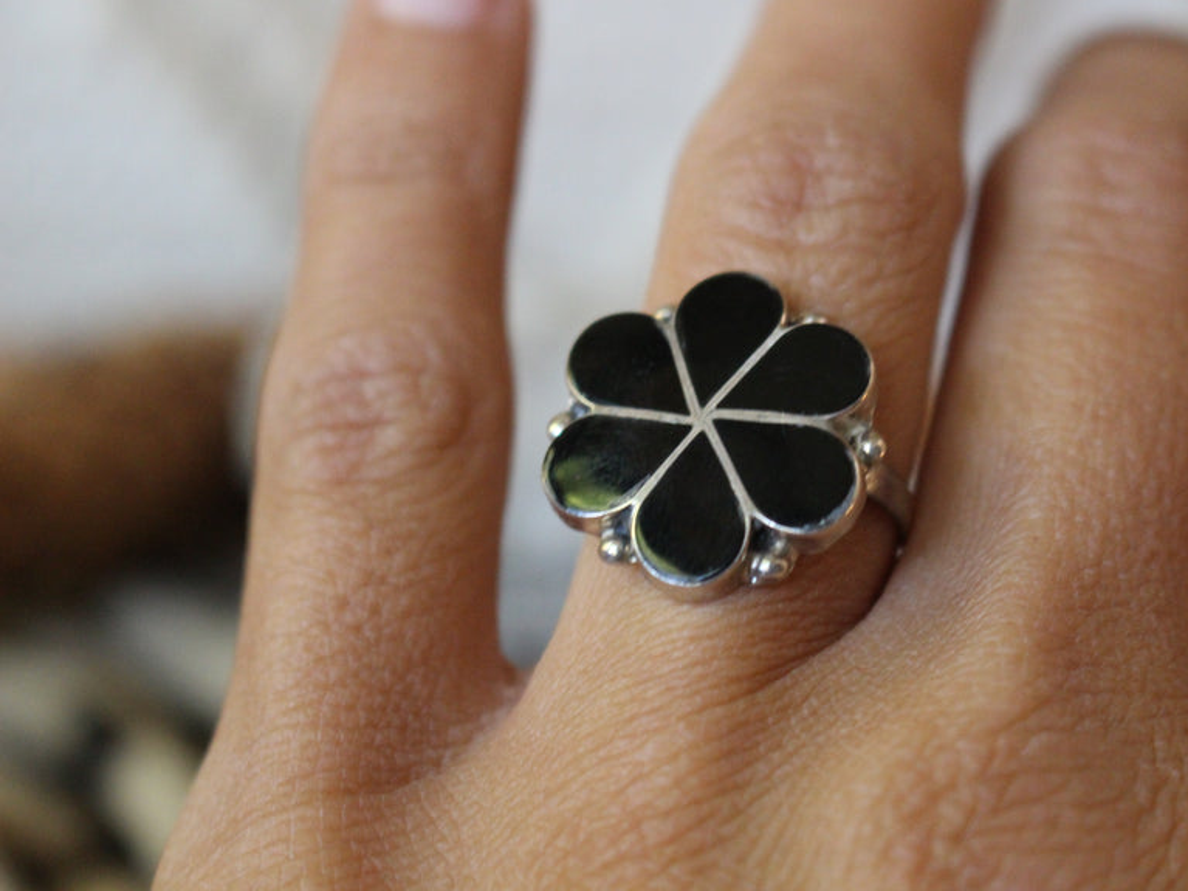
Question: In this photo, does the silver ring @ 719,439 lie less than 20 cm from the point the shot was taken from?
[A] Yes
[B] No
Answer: [A]

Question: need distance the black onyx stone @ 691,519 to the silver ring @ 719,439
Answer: 6 mm

